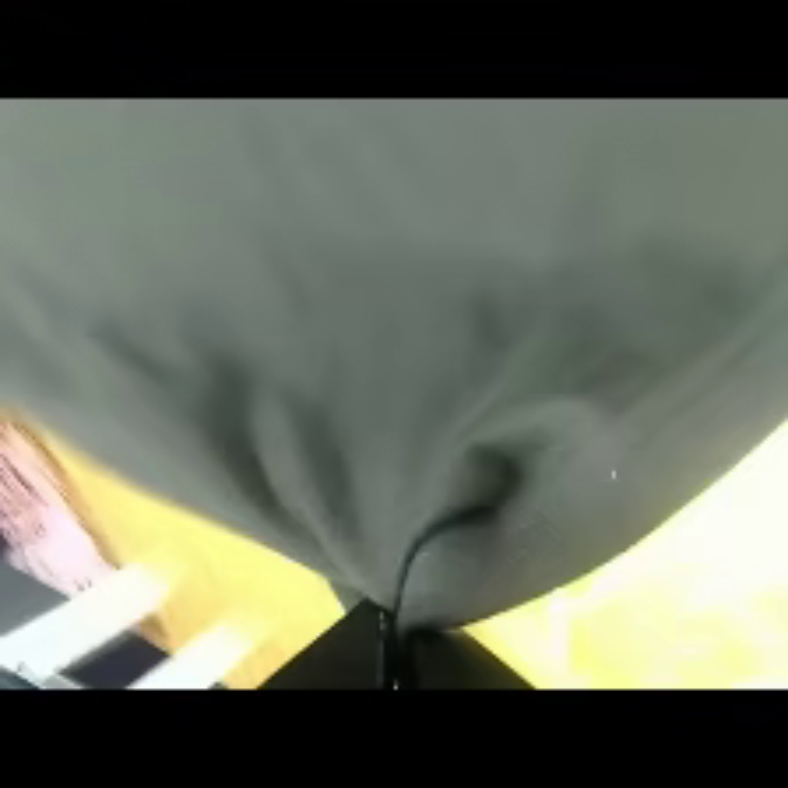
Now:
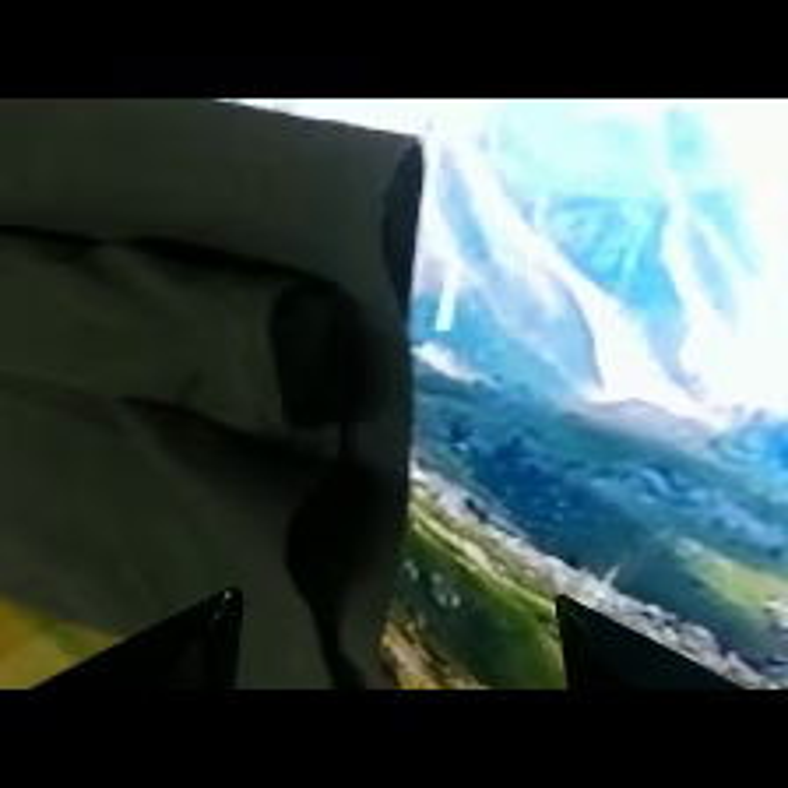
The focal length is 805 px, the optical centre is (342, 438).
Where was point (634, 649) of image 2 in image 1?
on the gripper
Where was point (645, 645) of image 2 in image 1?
on the gripper
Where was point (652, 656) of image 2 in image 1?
on the gripper
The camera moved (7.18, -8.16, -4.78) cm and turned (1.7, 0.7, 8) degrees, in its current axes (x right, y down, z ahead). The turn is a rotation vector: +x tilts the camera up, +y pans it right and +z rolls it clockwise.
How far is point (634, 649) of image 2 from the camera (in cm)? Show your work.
Same point in image 1: it moves with the camera, so can't triangulate
Estimated depth ≈ 13.0 cm
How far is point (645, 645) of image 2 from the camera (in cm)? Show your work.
Same point in image 1: it moves with the camera, so can't triangulate
Estimated depth ≈ 13.3 cm
